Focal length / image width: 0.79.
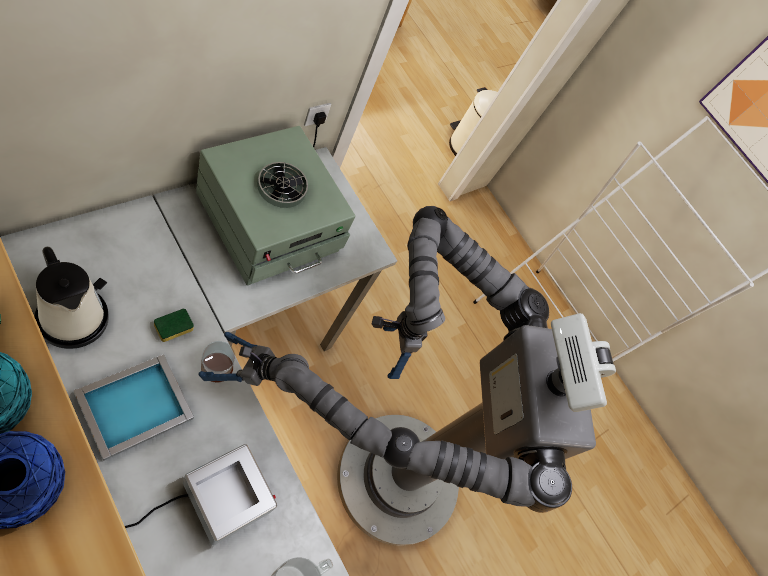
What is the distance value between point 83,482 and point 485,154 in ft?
8.963

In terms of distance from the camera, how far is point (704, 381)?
287.7 cm

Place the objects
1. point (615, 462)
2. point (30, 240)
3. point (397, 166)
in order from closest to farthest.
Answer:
1. point (30, 240)
2. point (615, 462)
3. point (397, 166)

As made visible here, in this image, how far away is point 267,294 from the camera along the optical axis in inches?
75.28

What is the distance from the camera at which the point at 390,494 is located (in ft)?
8.140

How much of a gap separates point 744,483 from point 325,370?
204.3cm

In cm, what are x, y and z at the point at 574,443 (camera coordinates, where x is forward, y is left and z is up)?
(150.2, -46.7, -38.1)

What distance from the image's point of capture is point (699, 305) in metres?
2.759

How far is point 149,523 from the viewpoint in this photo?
152.9 cm

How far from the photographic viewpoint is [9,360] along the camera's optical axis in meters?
0.692

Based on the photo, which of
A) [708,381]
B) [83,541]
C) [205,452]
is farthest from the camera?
[708,381]

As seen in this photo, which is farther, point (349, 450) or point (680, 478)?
point (680, 478)

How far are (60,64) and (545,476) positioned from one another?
1.458m

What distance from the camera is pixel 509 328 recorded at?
1739 millimetres

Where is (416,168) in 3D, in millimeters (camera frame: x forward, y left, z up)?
(3515, -186, 685)

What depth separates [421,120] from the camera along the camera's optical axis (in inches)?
145.80

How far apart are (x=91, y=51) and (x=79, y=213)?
61.9 centimetres

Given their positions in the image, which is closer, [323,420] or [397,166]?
[323,420]

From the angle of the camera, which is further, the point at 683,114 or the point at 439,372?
the point at 439,372

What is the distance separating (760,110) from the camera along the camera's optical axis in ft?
7.387

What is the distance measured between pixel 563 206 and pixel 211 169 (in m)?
2.018

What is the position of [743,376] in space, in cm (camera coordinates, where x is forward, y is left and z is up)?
(270.5, -158.5, -39.0)

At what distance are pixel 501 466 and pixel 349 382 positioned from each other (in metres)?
1.381
